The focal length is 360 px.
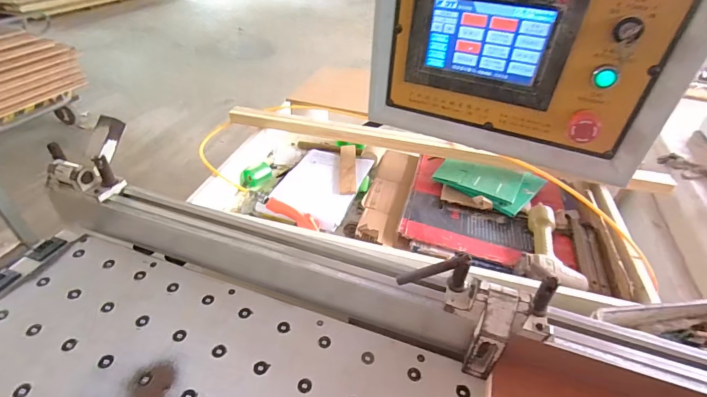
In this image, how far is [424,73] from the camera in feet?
1.81

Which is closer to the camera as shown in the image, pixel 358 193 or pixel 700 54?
pixel 700 54

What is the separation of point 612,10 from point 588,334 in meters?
0.43

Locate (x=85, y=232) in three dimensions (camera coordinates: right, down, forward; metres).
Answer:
(-0.589, 0.075, 0.800)

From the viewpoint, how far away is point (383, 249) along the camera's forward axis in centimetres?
83.3

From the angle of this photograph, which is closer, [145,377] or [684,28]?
[684,28]

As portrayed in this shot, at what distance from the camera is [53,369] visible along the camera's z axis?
1.833 feet

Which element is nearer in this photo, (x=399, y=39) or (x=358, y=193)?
(x=399, y=39)

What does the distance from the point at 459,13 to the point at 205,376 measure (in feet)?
2.12

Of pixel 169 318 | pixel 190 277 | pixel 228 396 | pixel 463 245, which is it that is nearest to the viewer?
pixel 228 396

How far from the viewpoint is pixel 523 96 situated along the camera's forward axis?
1.660 ft

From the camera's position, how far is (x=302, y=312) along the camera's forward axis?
655mm

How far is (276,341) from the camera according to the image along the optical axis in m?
0.61

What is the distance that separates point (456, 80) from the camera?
1.766ft

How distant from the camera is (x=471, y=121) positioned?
1.847 ft

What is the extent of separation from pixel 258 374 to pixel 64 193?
56.8 cm

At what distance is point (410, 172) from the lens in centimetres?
111.7

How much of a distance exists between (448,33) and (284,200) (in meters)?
0.60

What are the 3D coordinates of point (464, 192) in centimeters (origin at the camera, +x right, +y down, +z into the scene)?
(30.1, -1.7, 98.3)

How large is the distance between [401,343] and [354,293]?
0.490ft

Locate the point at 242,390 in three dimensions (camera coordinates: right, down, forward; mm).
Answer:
(-166, 288, 546)

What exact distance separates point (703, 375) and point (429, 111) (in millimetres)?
555

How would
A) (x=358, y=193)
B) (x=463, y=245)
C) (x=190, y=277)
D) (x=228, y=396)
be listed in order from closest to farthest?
1. (x=228, y=396)
2. (x=190, y=277)
3. (x=463, y=245)
4. (x=358, y=193)
